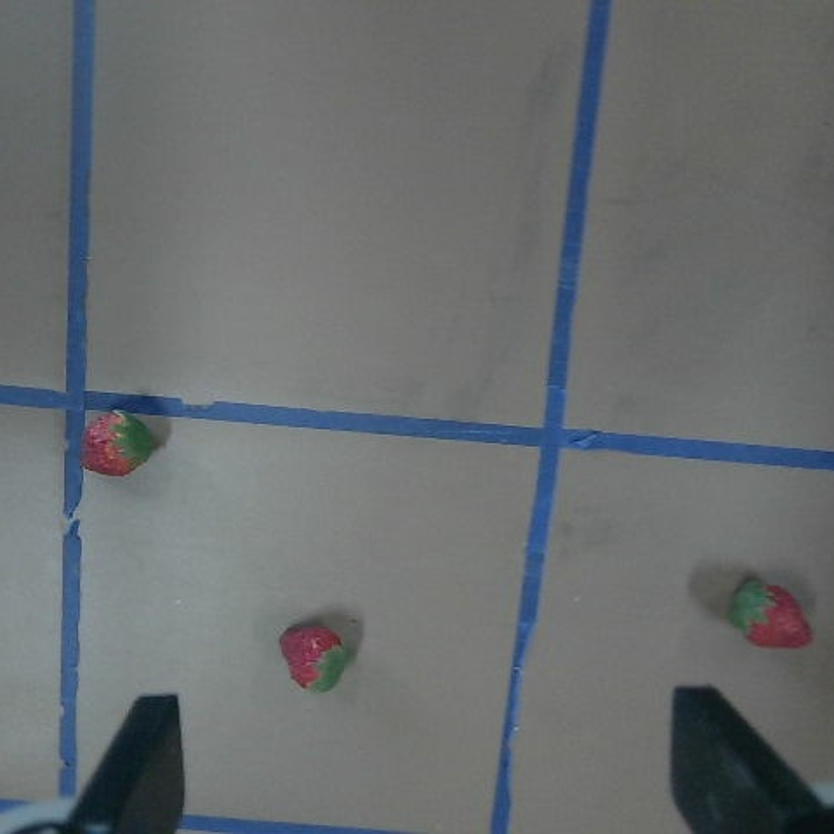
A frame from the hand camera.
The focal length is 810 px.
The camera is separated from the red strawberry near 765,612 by 15.8 inches.
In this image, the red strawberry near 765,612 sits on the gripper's right.
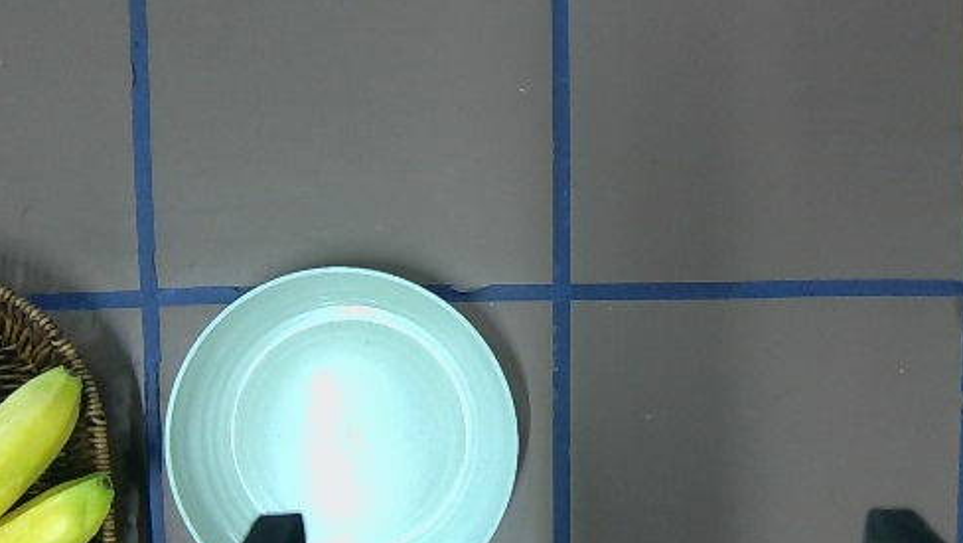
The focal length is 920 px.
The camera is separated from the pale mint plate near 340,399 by 21.0 inches.
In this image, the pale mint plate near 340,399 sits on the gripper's left.
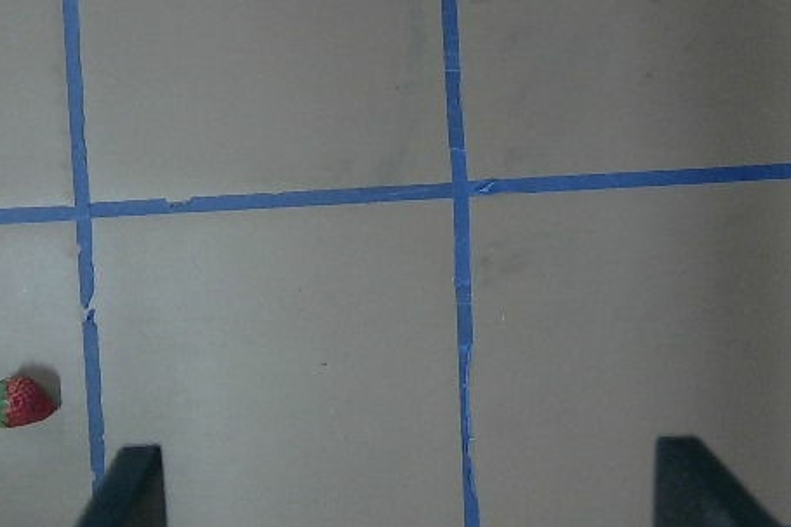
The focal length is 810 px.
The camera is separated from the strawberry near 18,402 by 19.8 inches.
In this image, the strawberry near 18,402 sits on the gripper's left.
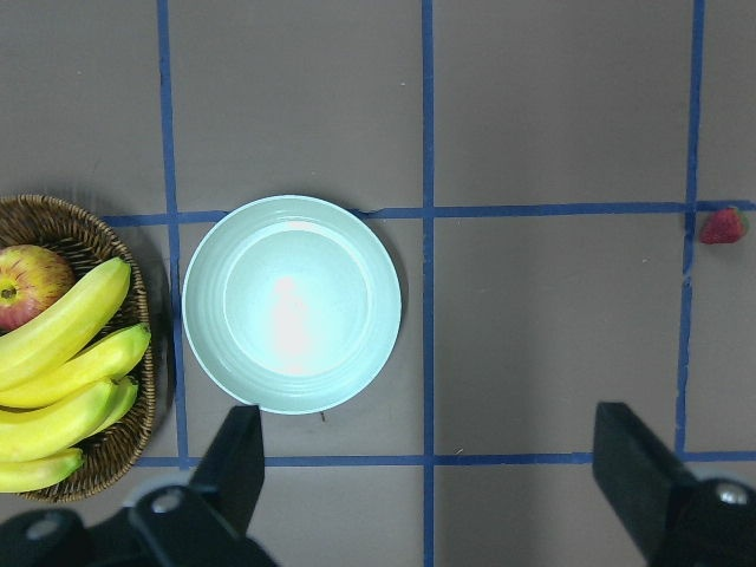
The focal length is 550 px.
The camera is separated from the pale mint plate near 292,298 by 20.3 inches.
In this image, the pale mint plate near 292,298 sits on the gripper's left.
